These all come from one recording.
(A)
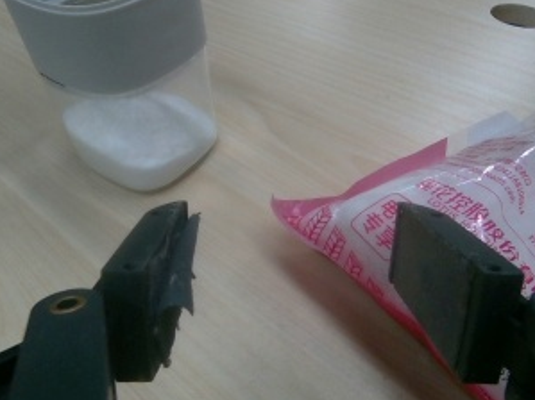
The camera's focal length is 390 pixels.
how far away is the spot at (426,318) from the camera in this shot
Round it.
9 cm

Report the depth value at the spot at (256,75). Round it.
30 cm

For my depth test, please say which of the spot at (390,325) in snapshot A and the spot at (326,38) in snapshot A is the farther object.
the spot at (326,38) in snapshot A

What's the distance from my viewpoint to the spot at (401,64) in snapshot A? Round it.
31 cm

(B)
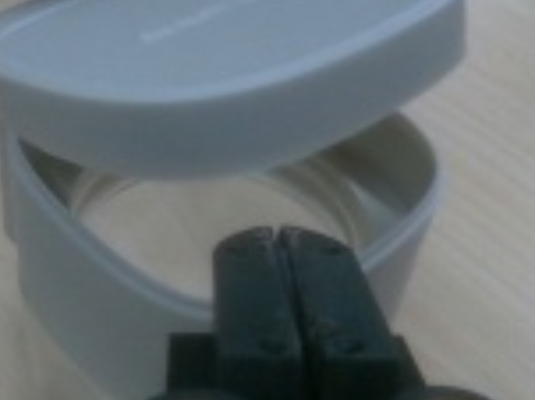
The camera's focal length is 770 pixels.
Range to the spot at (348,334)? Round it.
8 cm

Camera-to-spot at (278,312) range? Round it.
9 cm

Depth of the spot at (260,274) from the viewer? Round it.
10 cm

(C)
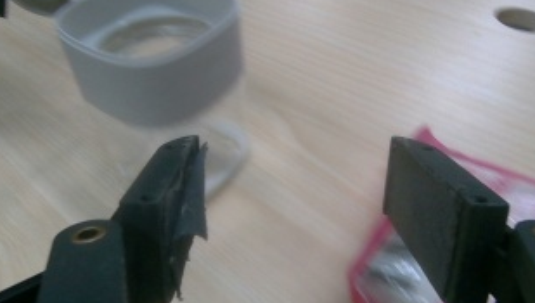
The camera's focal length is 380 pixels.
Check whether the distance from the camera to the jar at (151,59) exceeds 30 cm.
no

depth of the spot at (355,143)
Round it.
26 cm

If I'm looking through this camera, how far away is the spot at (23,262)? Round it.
20 cm

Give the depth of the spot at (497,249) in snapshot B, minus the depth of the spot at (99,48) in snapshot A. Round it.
14 cm

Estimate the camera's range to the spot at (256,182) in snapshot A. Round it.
23 cm

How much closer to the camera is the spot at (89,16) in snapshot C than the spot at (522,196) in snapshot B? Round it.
13 cm

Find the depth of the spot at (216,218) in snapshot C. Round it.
22 cm

